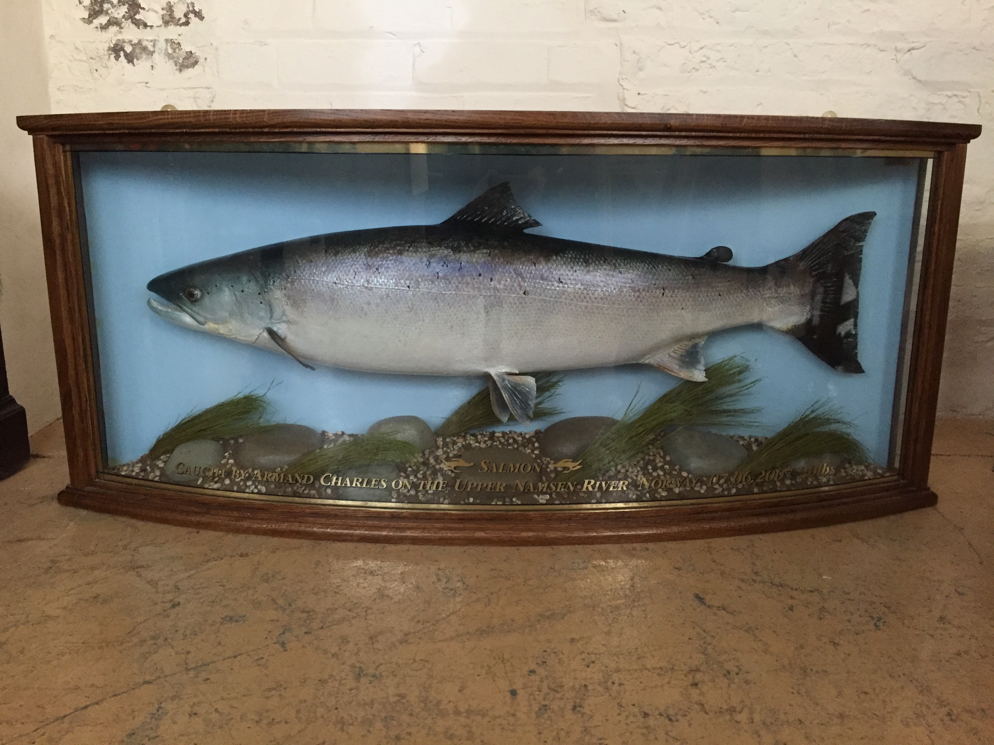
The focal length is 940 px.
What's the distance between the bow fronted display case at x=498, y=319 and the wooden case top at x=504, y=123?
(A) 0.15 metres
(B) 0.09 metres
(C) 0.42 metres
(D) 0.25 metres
D
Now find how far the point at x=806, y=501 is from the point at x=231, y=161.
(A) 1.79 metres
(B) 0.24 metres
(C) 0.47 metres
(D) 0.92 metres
D
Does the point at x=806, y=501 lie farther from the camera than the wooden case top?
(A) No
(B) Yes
B
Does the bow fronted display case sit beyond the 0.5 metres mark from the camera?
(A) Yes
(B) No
A
